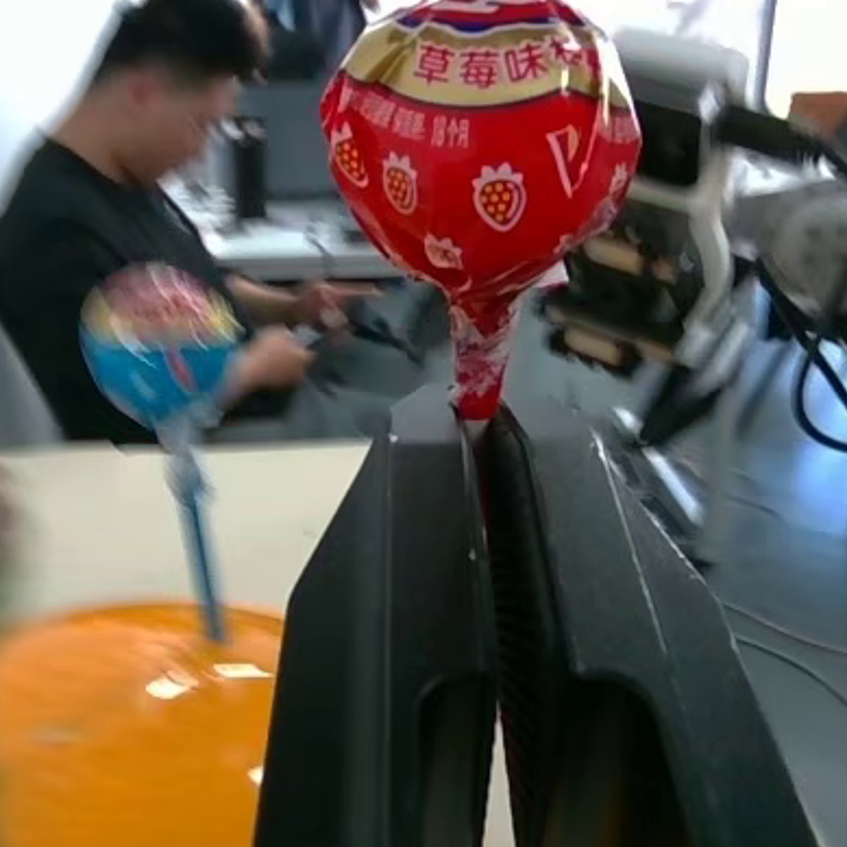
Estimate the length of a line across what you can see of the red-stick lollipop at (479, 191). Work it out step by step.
Actual size ≈ 3.0 cm
Endpoints: (376, 250), (633, 106)
Apparent size = √((633 − 376)² + (250 − 106)²) = 295 px
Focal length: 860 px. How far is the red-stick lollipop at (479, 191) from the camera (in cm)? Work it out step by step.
Depth = focal length × actual size ÷ apparent size = 860 × 3.0 ÷ 295 = 8.7 cm
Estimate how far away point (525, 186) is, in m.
0.082
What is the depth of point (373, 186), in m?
0.088
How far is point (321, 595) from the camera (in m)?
0.066
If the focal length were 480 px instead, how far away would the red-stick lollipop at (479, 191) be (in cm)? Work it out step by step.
Depth = focal length × actual size ÷ apparent size = 480 × 3.0 ÷ 295 = 4.9 cm
